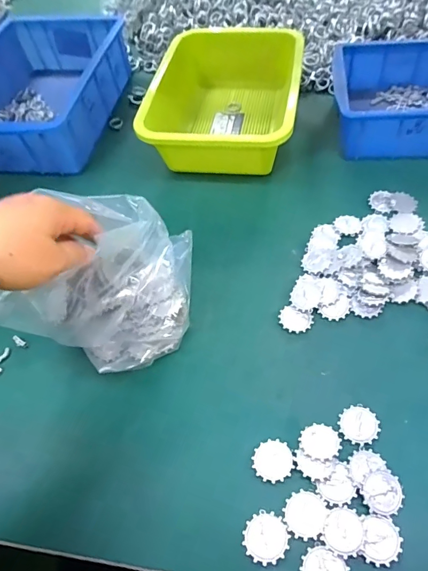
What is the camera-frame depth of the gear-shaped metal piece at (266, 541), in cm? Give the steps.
Edges: (264, 511), (264, 566)
Physical size parallel to the image plane ≈ 4.1 cm
Size in pixels = 566 - 511 = 55 px
Focal length ≈ 410 px
Distance from the camera = focal length · physical size / size in pixels = 410 · 4.1 / 55 = 30.6 cm
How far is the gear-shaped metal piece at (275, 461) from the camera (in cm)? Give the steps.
Edges: (272, 439), (272, 483)
Physical size parallel to the image plane ≈ 3.6 cm
Size in pixels = 483 - 439 = 44 px
Distance from the camera = focal length · physical size / size in pixels = 410 · 3.6 / 44 = 33.5 cm
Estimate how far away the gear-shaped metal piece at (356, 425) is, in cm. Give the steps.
Edges: (337, 423), (380, 423)
Physical size parallel to the image plane ≈ 3.7 cm
Size in pixels = 380 - 337 = 43 px
Distance from the camera = focal length · physical size / size in pixels = 410 · 3.7 / 43 = 35.3 cm
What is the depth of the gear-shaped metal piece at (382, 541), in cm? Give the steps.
Edges: (379, 516), (379, 566)
Physical size parallel to the image plane ≈ 3.7 cm
Size in pixels = 566 - 516 = 50 px
Distance from the camera = focal length · physical size / size in pixels = 410 · 3.7 / 50 = 30.3 cm
